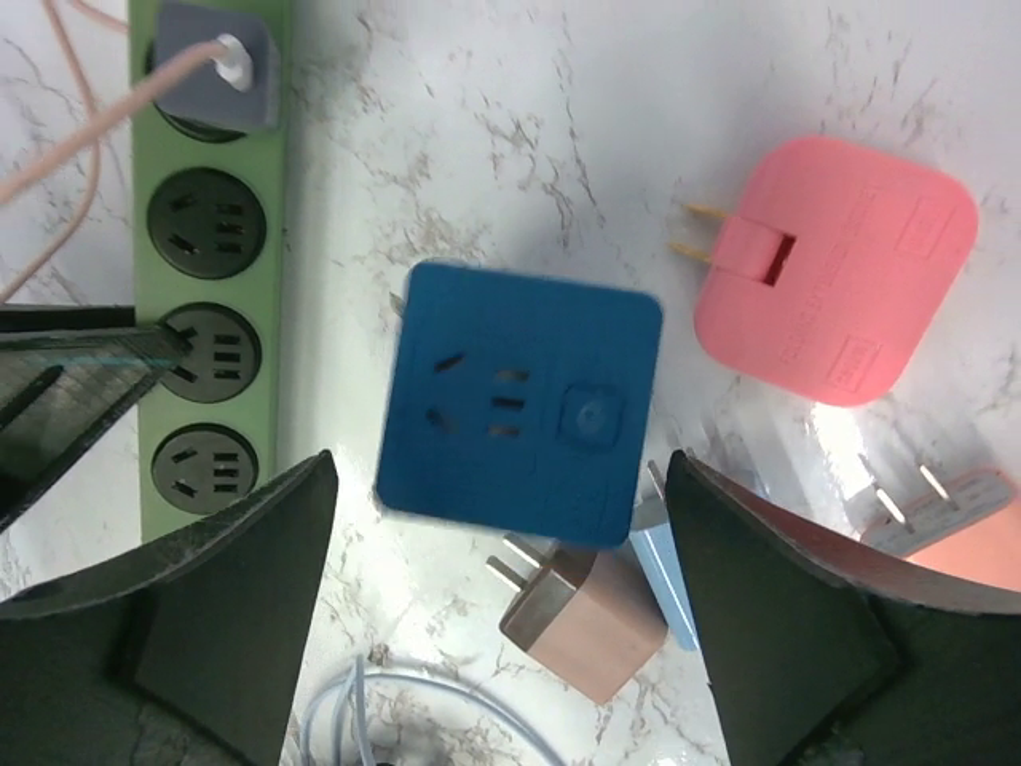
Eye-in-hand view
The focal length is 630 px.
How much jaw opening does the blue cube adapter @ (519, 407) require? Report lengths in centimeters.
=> That'd be about 5.6 centimeters.
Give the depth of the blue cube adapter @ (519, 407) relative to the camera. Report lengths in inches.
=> The blue cube adapter @ (519, 407) sits about 5.4 inches away.
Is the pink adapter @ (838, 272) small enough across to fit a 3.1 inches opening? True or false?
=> True.
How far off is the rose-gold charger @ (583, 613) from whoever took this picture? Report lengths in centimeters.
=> Close to 20.0 centimeters.
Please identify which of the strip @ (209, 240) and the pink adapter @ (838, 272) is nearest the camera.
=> Going with the pink adapter.
